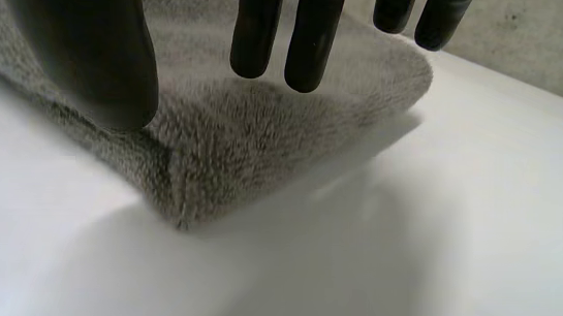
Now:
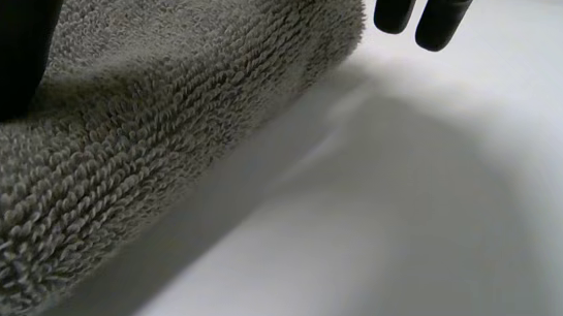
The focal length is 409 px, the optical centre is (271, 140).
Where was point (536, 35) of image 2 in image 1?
[445, 100]
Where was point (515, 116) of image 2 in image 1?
[426, 167]
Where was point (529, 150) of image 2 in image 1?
[434, 196]
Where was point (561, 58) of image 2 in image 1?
[461, 123]
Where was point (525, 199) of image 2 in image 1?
[428, 235]
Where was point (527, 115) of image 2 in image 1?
[434, 167]
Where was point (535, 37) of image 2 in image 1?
[444, 102]
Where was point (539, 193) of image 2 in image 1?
[438, 231]
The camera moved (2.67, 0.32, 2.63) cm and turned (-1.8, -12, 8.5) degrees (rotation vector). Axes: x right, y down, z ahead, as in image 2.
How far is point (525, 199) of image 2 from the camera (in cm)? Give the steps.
Match in image 1: (428, 235)
Lens distortion: small
Without the rotation = (428, 235) rotated by (1.8, 12, -8.5) degrees = (548, 198)
Shift in x = 548 - 525 = 23 px
Pixels from centre = 548 - 271 = 277 px
Depth = (focal length * move right - pixels from centre * move ahead) / shift = (409 * 2.67 - 277 * 2.63) / 23 = (1092.03 - 728.51) / 23 = 363.52 / 23 = 15.8 cm
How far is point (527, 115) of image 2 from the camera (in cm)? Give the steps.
Match in image 1: (434, 167)
Lens distortion: small
Without the rotation = (434, 167) rotated by (1.8, 12, -8.5) degrees = (545, 122)
Shift in x = 545 - 527 = 18 px
Pixels from centre = 545 - 271 = 274 px
Depth = (focal length * move right - pixels from centre * move ahead) / shift = (409 * 2.67 - 274 * 2.63) / 18 = (1092.03 - 720.62) / 18 = 371.41 / 18 = 20.6 cm
